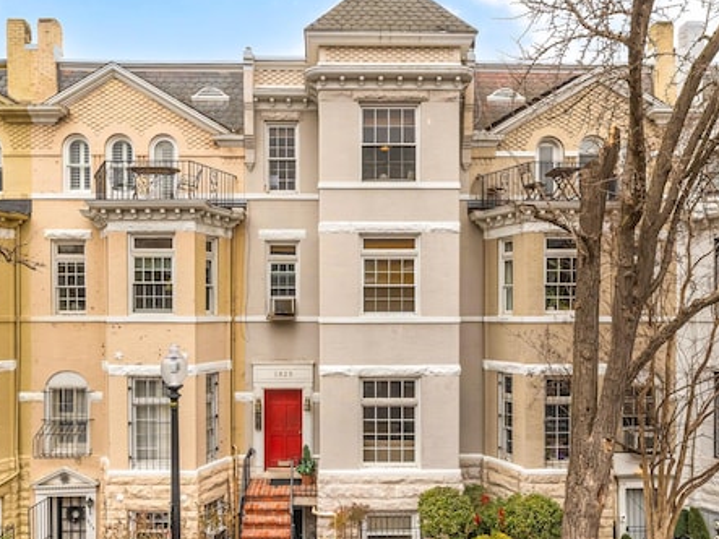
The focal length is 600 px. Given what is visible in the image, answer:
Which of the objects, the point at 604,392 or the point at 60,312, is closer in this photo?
the point at 604,392

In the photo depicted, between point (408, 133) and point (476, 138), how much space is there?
2.26 metres

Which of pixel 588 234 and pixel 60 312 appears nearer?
pixel 588 234

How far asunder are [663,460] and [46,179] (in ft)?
50.9

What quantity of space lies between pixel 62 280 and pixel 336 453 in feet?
26.9

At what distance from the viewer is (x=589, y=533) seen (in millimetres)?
7895

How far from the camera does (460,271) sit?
1494cm

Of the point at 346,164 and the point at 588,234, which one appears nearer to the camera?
the point at 588,234

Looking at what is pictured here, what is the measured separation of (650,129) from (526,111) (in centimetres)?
319

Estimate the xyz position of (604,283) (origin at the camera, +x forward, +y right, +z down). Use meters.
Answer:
(14.80, 5.99, 0.35)

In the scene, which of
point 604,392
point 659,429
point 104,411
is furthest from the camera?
point 104,411

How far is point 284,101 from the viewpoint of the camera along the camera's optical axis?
1483cm

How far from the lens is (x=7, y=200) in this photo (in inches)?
584

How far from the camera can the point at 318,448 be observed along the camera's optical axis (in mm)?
14431

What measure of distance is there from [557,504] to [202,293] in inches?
364

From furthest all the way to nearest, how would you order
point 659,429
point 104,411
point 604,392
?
point 104,411, point 659,429, point 604,392

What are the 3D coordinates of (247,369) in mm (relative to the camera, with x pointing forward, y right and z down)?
(14875, -2832, 2523)

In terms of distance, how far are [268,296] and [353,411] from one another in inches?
143

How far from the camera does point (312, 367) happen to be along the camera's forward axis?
48.9 feet

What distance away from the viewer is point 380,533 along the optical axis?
13.5 meters

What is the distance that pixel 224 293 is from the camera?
47.9 ft

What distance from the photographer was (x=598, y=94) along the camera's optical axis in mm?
15798

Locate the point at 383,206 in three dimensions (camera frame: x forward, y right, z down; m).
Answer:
(13.87, 0.56, -1.44)
